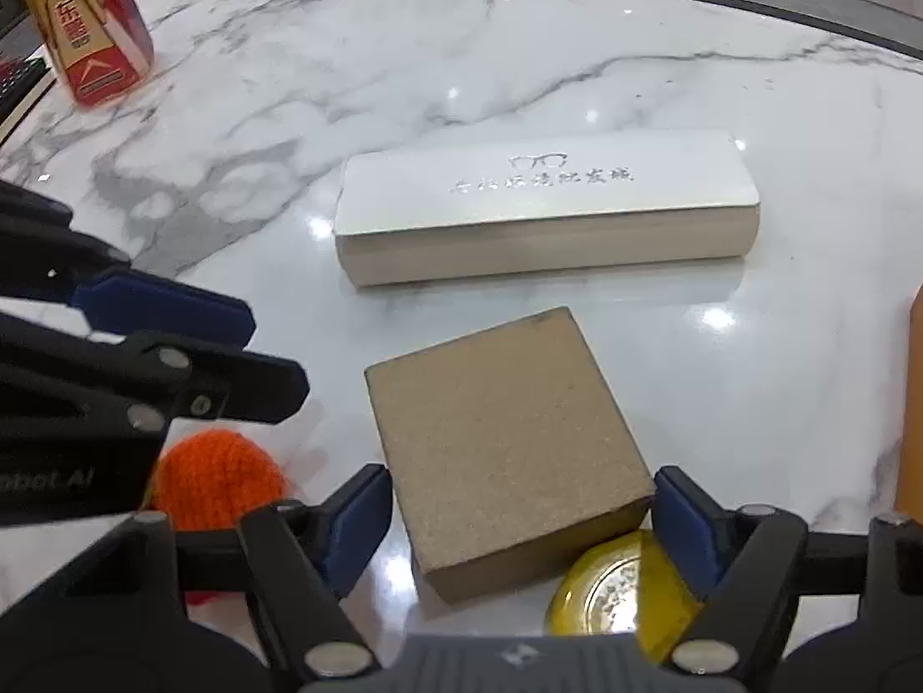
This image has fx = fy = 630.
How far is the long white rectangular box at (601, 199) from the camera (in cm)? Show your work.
True span ~ 15.1 cm
Endpoints: (334, 221), (755, 187)
Span in the image = sqrt((755 - 334)**2 + (221 - 187)**2) = 422 px
Depth = focal length * true span / span in the image = 630 * 15.1 / 422 = 22.5 cm
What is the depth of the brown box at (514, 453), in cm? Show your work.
True span ~ 5.3 cm
Endpoints: (395, 490), (623, 420)
Span in the image = sqrt((623 - 395)**2 + (490 - 420)**2) = 239 px
Depth = focal length * true span / span in the image = 630 * 5.3 / 239 = 14.0 cm
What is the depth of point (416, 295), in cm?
22.8
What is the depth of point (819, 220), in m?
0.243
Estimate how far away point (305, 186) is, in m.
0.267
